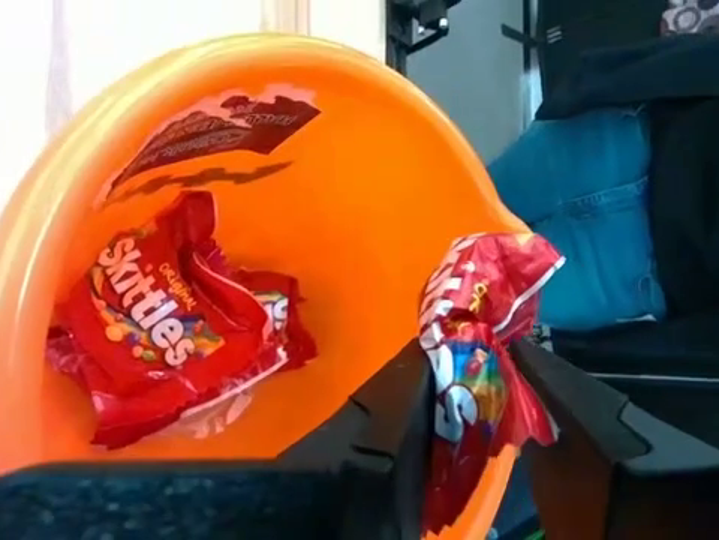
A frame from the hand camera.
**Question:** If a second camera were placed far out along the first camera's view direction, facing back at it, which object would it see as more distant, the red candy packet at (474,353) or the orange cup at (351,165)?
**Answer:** the red candy packet

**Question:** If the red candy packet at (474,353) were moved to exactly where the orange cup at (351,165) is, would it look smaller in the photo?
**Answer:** yes

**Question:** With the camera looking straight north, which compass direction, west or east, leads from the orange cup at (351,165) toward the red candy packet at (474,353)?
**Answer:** east

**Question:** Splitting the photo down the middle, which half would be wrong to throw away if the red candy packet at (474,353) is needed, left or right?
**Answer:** right

